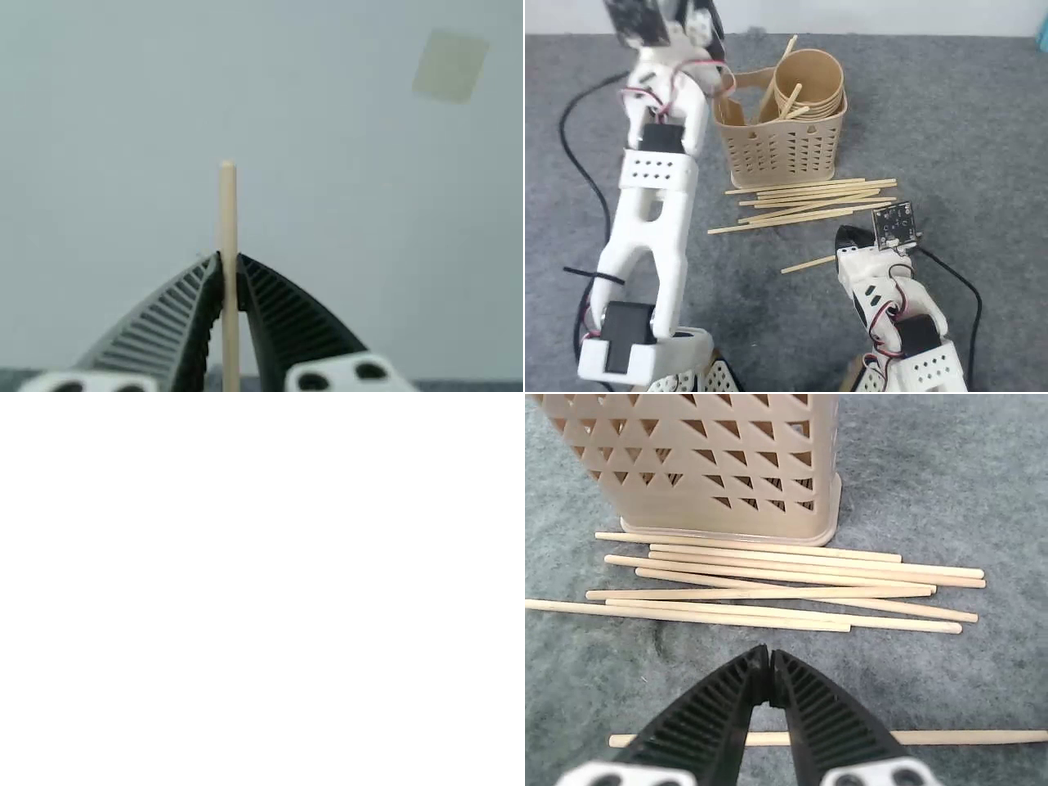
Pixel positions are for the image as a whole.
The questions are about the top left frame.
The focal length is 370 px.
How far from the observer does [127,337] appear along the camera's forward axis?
0.083 metres

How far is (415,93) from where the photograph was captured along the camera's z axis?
0.325 meters

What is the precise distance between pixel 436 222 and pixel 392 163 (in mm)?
87

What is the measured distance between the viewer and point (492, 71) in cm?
31.9

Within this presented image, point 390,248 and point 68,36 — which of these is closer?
point 68,36

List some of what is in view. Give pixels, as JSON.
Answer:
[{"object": "chopstick", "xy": [227, 208]}]

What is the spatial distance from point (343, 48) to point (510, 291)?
13.53 inches

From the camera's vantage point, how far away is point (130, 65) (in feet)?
0.985

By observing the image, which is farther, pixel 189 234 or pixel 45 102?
pixel 189 234

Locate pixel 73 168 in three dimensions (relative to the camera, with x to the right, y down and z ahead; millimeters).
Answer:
(-168, -27, 333)

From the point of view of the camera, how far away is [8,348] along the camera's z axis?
41.2 centimetres

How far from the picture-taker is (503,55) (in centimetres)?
31.3

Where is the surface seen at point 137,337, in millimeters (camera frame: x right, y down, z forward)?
(-27, 31, 83)

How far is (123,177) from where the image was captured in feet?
1.118

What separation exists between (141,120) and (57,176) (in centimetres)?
9.4

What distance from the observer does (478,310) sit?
43.9 cm

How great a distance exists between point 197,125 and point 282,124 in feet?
0.247

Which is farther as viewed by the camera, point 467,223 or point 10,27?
point 467,223
